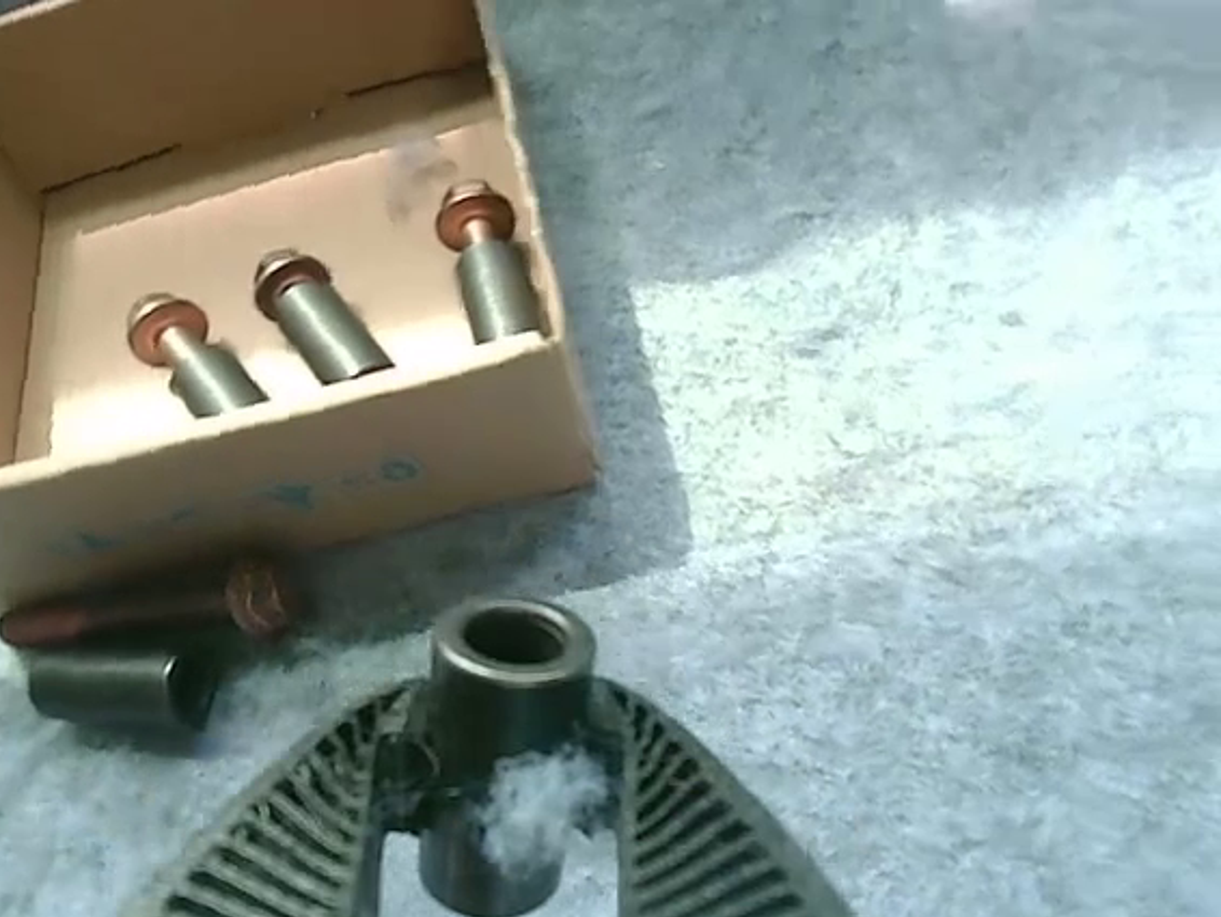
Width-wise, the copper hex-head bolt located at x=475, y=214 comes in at 0.019 meters.
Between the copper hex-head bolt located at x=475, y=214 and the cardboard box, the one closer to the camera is the copper hex-head bolt.
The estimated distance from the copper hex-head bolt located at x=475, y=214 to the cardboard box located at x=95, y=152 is 0.129 meters.
